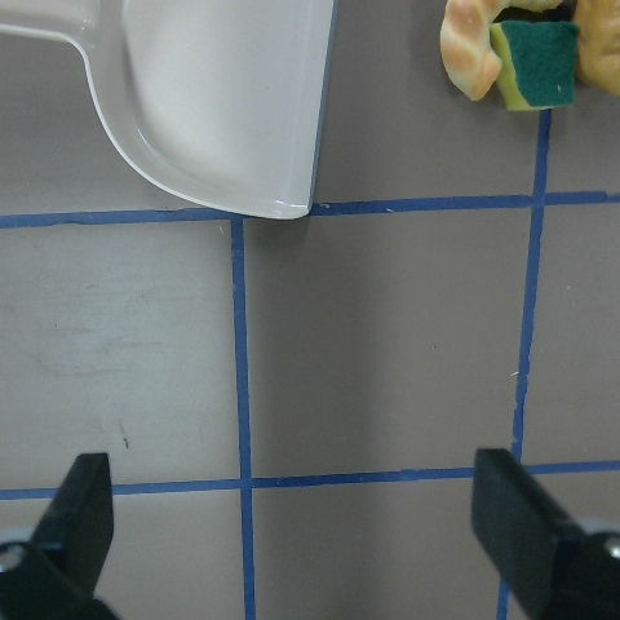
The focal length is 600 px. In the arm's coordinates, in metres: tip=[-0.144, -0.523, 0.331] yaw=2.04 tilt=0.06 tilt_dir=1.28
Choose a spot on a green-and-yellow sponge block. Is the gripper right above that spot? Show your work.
Green-and-yellow sponge block: at (537, 52)
Spot straight below the gripper: (255, 256)
Gap right in the picture ~ 0.201 m
Gap up in the picture ~ 0.146 m
Picture right, in the arm's axes = (cos(yaw), sin(yaw)) = (cos(2.04), sin(2.04)) = (-0.452, 0.892)
Picture up, in the arm's axes = (-sin(yaw), cos(yaw)) = (-0.892, -0.452)
Move = gap right * picture right + gap up * picture up = 0.201 * (-0.452, 0.892) + 0.146 * (-0.892, -0.452) = (-0.221, 0.113) m
Goal = tip + move = (-0.144, -0.523) + (-0.221, 0.113) = (-0.365, -0.410) m
Distance to move = sqrt((-0.221)**2 + 0.113**2) = 0.248 m
Lined up (within 0.02 m)? 0.248 >= 0.02, so no
